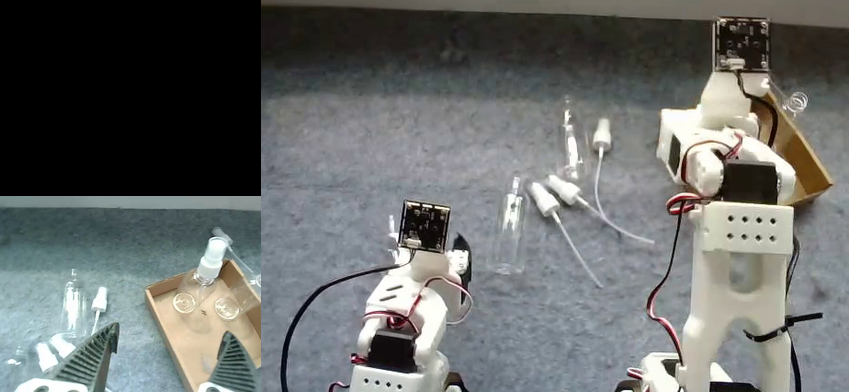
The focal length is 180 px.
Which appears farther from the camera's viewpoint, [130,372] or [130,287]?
[130,287]

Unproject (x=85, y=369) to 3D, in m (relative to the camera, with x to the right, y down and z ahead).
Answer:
(-0.023, 0.035, 0.087)

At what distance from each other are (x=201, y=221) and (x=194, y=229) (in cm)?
2.8

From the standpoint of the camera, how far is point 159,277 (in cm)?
33.2

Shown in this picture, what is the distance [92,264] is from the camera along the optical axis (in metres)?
0.34

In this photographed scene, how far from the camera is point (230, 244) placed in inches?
13.73

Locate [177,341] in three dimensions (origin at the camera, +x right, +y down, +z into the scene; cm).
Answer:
(6.5, 7.3, 28.7)

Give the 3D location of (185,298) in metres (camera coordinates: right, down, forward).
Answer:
(0.087, 0.007, 0.315)

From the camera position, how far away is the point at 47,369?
0.831 feet

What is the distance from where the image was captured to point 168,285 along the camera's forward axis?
298 millimetres

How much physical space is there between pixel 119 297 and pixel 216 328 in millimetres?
165

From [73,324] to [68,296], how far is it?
1.98 inches

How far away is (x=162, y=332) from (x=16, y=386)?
0.22m

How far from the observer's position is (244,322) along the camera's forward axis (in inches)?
11.77

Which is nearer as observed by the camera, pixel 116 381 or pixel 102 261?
pixel 116 381

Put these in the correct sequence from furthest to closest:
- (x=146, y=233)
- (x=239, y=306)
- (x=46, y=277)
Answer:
(x=146, y=233) → (x=46, y=277) → (x=239, y=306)

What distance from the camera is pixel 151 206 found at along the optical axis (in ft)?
1.29

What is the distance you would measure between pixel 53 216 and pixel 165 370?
0.37m

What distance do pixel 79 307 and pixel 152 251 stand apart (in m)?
0.17

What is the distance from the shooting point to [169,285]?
30.0 cm

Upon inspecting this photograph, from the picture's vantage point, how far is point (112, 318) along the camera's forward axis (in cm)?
30.1

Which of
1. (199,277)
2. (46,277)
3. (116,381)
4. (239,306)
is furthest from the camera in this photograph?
(46,277)

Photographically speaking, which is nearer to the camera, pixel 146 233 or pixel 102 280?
pixel 102 280
